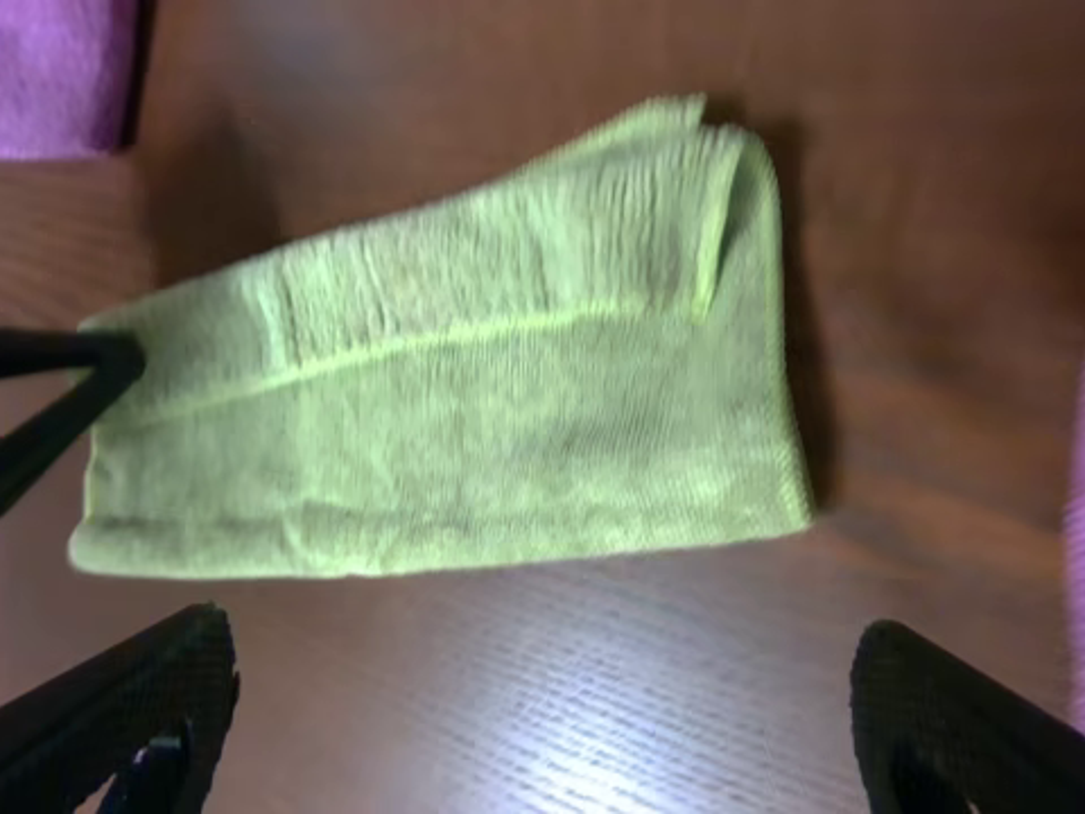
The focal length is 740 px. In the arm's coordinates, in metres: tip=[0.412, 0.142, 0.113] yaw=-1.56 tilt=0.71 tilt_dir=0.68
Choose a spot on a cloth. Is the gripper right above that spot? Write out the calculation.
Cloth: at (464, 387)
Where the gripper would land: (748, 576)
Offset right in the picture ≈ -0.087 m
Offset up in the picture ≈ 0.056 m
Picture right, in the arm's axes = (cos(yaw), sin(yaw)) = (cos(-1.56), sin(-1.56)) = (0.011, -1.000)
Picture up, in the arm's axes = (-sin(yaw), cos(yaw)) = (1.000, 0.011)
Move = offset right × picture right + offset up × picture up = -0.087 × (0.011, -1.000) + 0.056 × (1.000, 0.011) = (0.055, 0.088) m
Target = tip + move = (0.412, 0.142) + (0.055, 0.088) = (0.467, 0.230) m
Distance to move = √(0.055² + 0.088²) = 0.104 m
Lined up (within 0.02 m)? 0.104 ≥ 0.02, so no
